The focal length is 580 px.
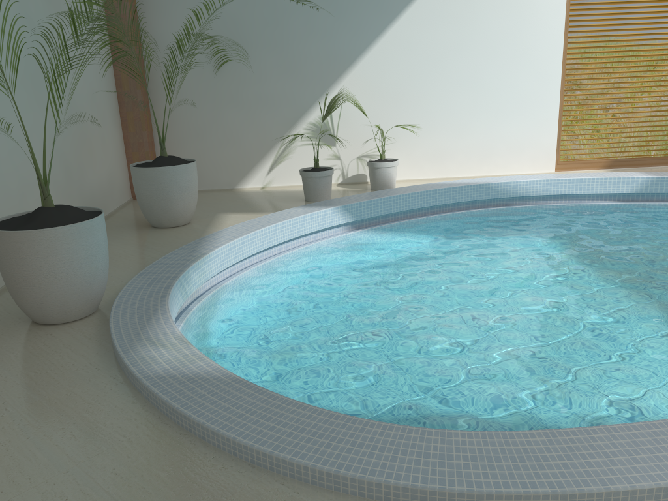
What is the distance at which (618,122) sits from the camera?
27.2 ft

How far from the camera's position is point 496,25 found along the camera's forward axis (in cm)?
741

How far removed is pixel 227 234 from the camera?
5.27m

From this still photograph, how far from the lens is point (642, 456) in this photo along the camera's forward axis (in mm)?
2045

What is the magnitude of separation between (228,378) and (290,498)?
0.80 metres

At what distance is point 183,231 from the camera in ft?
18.9

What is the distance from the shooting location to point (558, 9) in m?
7.39

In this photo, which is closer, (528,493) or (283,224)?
(528,493)

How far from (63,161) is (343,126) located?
3564 millimetres

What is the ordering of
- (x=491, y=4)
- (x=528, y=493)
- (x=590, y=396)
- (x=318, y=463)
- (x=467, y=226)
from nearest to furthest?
(x=528, y=493) → (x=318, y=463) → (x=590, y=396) → (x=467, y=226) → (x=491, y=4)

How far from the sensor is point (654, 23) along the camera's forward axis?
7.98 meters

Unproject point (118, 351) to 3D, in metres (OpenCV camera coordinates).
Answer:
(-1.13, 0.53, 3.03)

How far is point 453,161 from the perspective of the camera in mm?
7883

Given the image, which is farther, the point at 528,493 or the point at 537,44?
the point at 537,44

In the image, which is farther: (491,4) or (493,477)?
(491,4)

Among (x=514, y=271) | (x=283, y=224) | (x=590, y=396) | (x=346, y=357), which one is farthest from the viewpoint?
(x=283, y=224)

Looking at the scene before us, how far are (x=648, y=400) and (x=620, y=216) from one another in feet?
13.6

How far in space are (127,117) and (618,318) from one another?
19.6ft

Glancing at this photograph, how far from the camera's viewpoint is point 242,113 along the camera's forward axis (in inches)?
298

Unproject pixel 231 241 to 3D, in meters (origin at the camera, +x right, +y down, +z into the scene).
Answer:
(-0.89, -0.08, 5.05)

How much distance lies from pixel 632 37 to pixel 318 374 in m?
13.7

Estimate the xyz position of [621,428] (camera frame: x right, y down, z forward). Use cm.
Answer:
(109, 68, 220)

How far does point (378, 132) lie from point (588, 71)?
9235 millimetres
